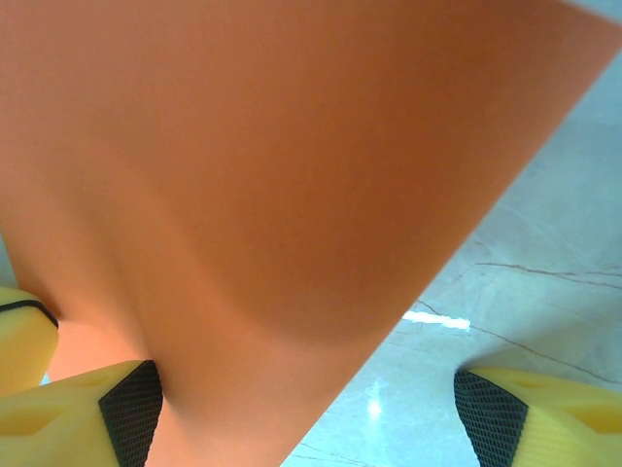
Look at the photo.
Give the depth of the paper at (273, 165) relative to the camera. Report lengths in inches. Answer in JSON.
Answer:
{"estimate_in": 2.4}
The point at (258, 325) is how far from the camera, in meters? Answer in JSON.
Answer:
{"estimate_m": 0.083}
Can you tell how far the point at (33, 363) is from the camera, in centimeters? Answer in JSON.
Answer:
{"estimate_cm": 9.9}
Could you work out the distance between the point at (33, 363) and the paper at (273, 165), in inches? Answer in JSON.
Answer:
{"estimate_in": 3.5}
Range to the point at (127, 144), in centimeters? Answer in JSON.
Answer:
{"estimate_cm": 6.5}
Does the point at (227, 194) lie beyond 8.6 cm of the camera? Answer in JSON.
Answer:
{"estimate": false}
